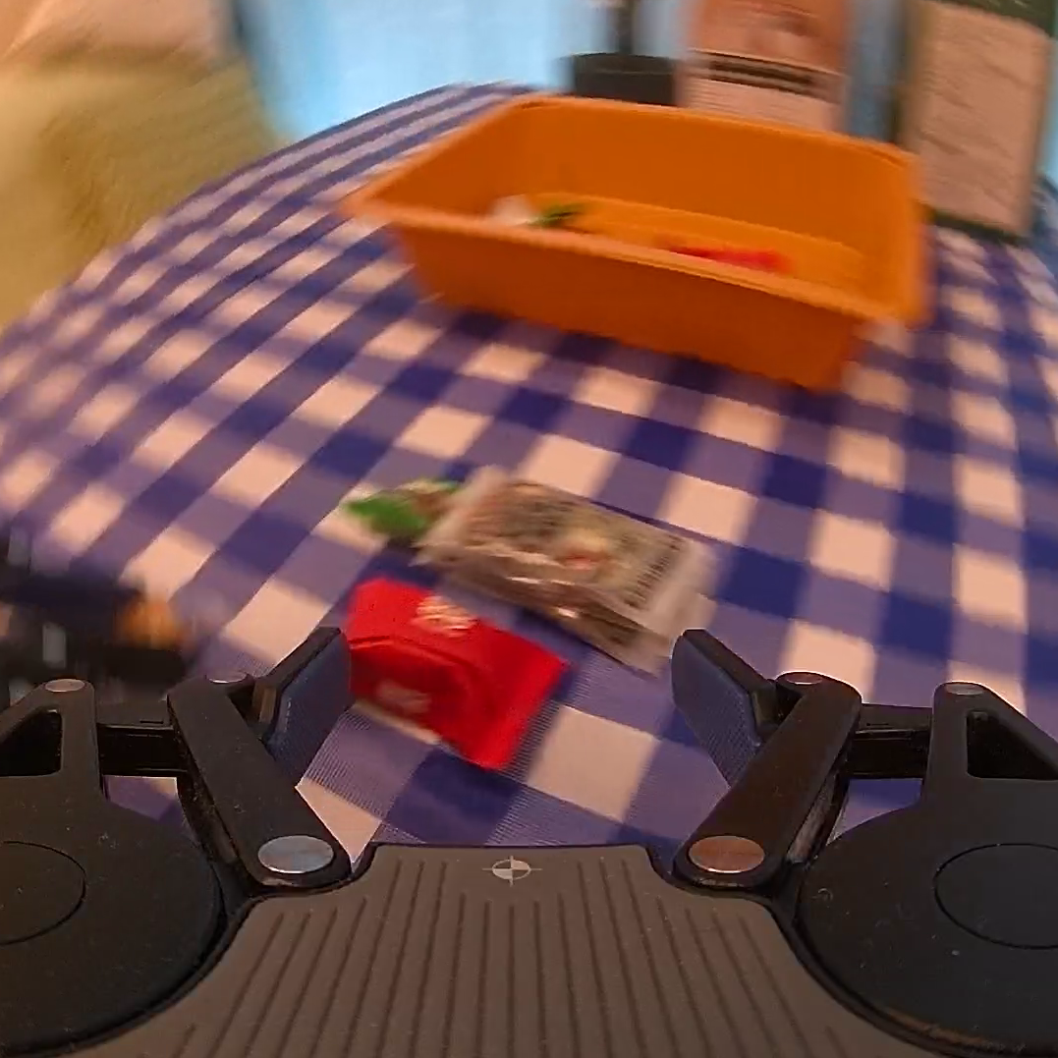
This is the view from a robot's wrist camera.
Along its longest axis, how long is the red snack packet near <438, 667>?
5.9 cm
How far should the jaws open to grab the red snack packet near <438, 667>?
3.4 cm
I'd like the distance from the camera to the red snack packet near <438, 667>.
18.8 cm
